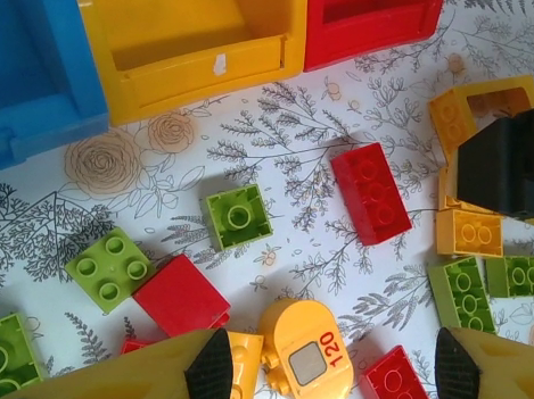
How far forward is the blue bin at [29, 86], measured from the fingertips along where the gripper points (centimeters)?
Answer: 16.5 cm or so.
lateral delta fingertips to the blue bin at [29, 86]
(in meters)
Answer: Close to 0.161 m to the left.
